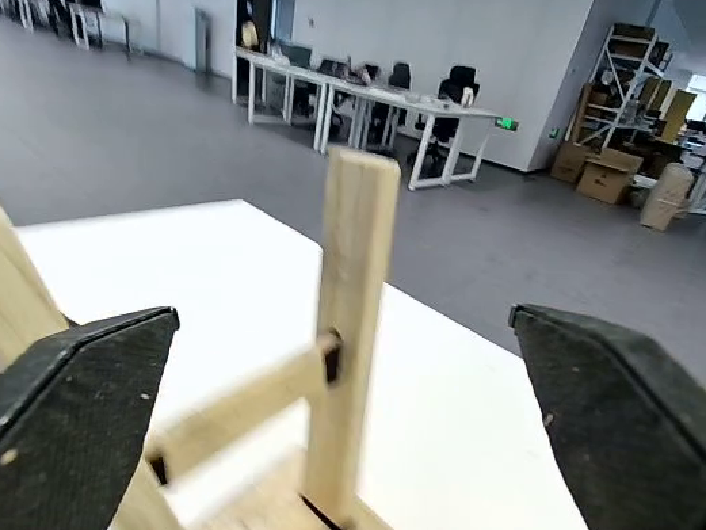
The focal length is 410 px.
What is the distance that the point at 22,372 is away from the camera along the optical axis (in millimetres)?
61

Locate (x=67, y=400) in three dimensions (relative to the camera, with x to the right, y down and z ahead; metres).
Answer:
(-0.043, 0.021, 0.061)

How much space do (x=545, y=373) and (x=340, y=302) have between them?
5.15 inches

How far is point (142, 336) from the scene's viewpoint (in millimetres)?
85

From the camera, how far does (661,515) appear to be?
5.3cm

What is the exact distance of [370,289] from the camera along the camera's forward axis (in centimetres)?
19.8

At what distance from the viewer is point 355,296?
201 millimetres

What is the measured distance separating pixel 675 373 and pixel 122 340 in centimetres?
9.3

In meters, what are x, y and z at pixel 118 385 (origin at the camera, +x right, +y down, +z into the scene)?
(-0.044, 0.023, 0.075)

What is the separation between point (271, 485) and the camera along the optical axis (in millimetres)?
267

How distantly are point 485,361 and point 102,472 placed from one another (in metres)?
0.46

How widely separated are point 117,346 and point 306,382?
5.23 inches

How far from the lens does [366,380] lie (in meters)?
0.22

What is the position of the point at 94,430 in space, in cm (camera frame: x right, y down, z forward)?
(-4.3, 2.8, 6.7)

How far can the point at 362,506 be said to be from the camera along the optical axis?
0.856ft

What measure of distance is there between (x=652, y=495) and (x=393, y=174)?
14.7 centimetres

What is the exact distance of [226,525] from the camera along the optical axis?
0.793 feet
